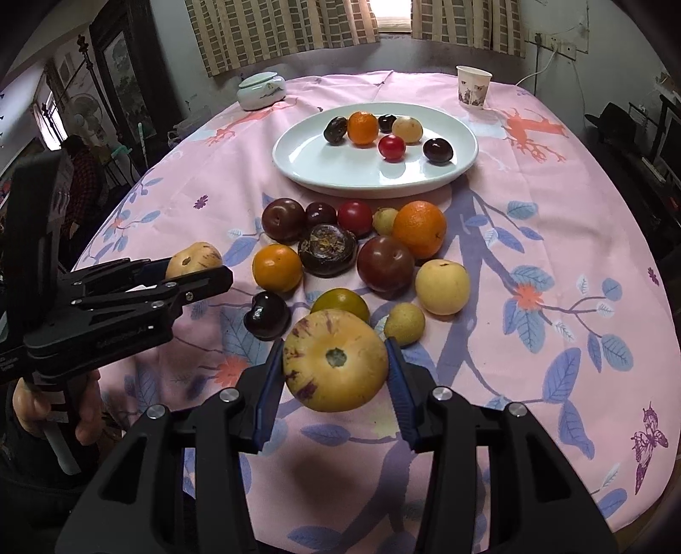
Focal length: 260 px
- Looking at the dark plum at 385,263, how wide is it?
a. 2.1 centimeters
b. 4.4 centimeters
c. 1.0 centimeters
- b.
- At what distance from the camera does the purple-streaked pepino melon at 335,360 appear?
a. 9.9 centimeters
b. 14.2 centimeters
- a.
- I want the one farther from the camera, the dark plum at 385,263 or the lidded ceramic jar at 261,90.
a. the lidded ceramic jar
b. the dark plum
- a.
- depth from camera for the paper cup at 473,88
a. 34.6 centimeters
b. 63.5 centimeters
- a.
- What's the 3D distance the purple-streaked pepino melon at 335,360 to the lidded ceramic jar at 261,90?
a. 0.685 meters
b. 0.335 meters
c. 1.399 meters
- a.
